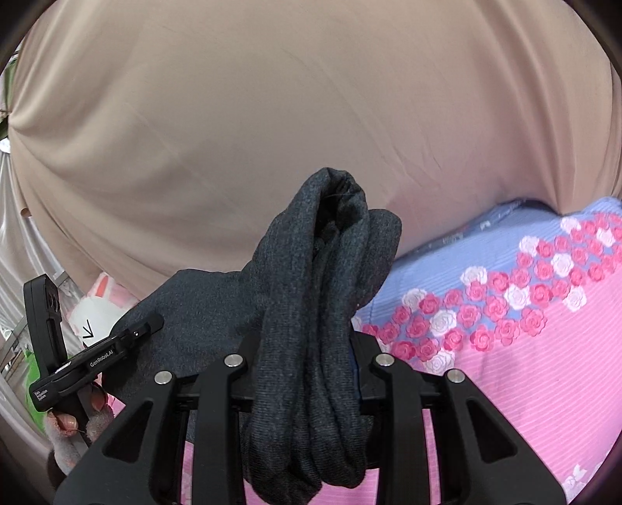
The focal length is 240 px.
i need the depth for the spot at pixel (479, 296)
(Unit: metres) 0.241 m
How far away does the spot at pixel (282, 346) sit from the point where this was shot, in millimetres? 77 mm
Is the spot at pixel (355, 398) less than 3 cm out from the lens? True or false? false
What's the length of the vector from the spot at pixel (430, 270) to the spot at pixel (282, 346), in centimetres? 31.2 cm
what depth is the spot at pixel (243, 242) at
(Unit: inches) 11.2 in
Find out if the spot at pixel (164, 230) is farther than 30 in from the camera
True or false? false
